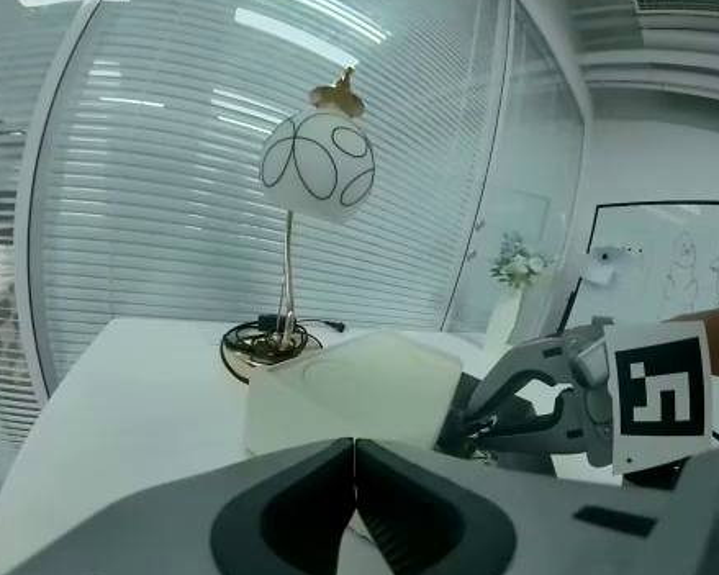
Question: Is the white globe shade at (318, 164) less than 33 cm out from the lens?
Answer: Yes.

Question: The point at (441, 135) or the point at (354, 153), farther from camera?
Answer: The point at (441, 135).

Question: What is the distance between the camera and the point at (541, 144)?
Answer: 94.2 cm.

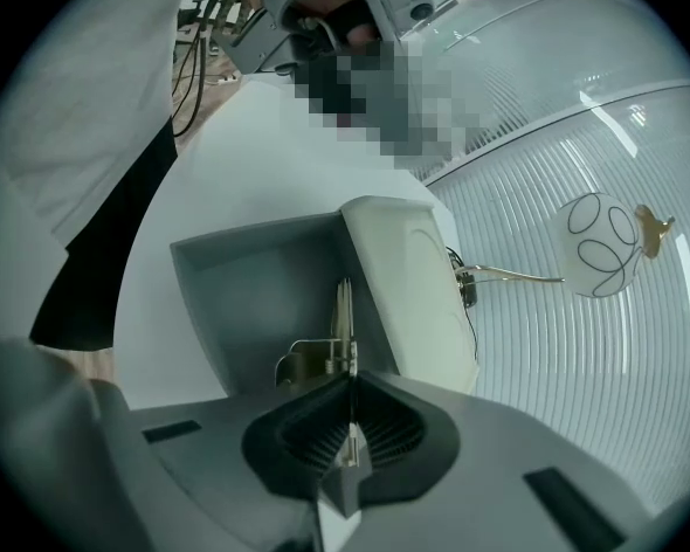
Question: Is the point at (236, 267) less than 20 cm out from the lens?
Answer: Yes.

Question: The point at (419, 255) or the container at (255, 289), farther from camera?
Answer: The point at (419, 255).

Question: What is the distance between the camera and the point at (309, 202)?
Answer: 20.1 cm.

